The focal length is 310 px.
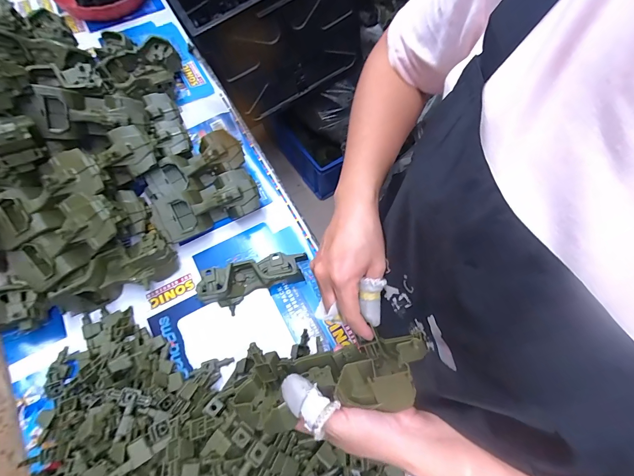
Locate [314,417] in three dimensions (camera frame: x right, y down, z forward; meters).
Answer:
(-0.002, 0.144, 0.248)

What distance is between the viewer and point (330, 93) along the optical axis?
3.455 feet

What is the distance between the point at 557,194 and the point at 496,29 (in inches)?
4.06

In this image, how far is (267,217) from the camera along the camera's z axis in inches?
23.20

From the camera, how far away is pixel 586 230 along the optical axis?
0.138m

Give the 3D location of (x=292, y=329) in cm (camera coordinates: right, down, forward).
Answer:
(-3.9, 14.9, 50.4)

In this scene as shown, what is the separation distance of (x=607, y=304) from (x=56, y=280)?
0.606 metres

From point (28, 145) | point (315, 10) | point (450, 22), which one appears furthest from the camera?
point (315, 10)

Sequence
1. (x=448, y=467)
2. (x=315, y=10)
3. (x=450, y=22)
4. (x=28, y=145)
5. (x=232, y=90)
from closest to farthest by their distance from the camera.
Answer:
(x=448, y=467) → (x=450, y=22) → (x=28, y=145) → (x=315, y=10) → (x=232, y=90)

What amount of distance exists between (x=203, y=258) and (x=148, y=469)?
0.303 m

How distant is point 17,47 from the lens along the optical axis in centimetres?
53.8

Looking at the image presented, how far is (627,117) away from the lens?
0.429ft

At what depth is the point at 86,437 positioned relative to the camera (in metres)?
0.363

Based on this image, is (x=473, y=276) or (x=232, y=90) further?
(x=232, y=90)

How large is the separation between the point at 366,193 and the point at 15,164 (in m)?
0.491

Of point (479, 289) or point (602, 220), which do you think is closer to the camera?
point (602, 220)

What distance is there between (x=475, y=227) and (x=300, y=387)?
0.189 meters

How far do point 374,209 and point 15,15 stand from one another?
2.538ft

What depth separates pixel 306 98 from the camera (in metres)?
1.023

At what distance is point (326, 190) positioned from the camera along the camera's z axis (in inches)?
55.12

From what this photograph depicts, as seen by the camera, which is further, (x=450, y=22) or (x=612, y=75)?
(x=450, y=22)

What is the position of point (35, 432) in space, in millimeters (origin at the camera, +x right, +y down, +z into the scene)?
(-397, 275, 439)

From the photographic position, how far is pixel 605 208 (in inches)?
5.32
